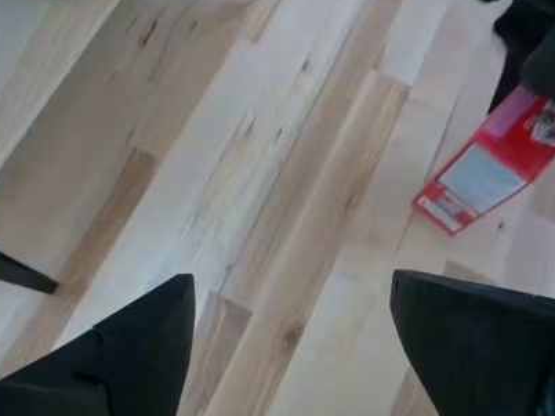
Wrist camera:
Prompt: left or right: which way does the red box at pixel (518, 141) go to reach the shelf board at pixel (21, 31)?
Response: left

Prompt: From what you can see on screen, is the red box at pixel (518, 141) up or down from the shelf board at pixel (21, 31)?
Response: down

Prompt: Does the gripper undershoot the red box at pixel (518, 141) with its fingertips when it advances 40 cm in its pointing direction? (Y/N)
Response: N

